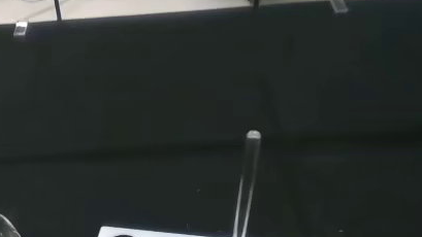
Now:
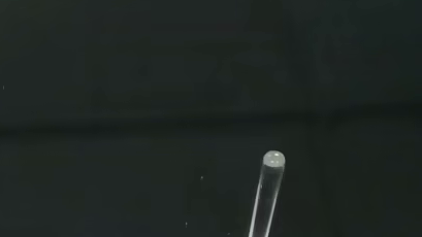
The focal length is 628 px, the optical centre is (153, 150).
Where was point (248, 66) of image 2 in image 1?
[232, 107]
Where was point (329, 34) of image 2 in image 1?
[296, 82]
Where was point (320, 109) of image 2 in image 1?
[290, 139]
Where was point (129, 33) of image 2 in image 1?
[134, 82]
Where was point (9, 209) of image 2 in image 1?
[46, 217]
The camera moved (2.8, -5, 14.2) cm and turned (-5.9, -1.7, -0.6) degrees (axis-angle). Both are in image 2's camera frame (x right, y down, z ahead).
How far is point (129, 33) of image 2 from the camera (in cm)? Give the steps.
Match in image 1: (134, 82)
Lens distortion: small
Corrected for the turn = (134, 82) rotated by (5.9, 1.7, 0.6) degrees = (154, 16)
Parallax in x = 154 − 129 = 25 px
Pixels from centre = 154 − 153 = 1 px
Depth = (focal length × move right − pixels from centre × move ahead) ÷ parallax = (628 × 2.8 − 1 × 14.2) ÷ 25 = (1758.4 − 14.2) ÷ 25 = 1744.2 ÷ 25 = 69.8 cm
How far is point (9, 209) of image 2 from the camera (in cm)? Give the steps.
Match in image 1: (46, 217)
Lens distortion: small
Corrected for the turn = (46, 217) rotated by (5.9, 1.7, 0.6) degrees = (65, 151)
Parallax in y = 151 − 209 = -58 px
Pixels from centre = 151 − 150 = 1 px
Depth = (focal length × move down − pixels from centre × move ahead) ÷ parallax = (628 × (-5) − 1 × 14.2) ÷ (-58) = (-3140 − 14.2) ÷ (-58) = -3154.2 ÷ (-58) = 54.4 cm
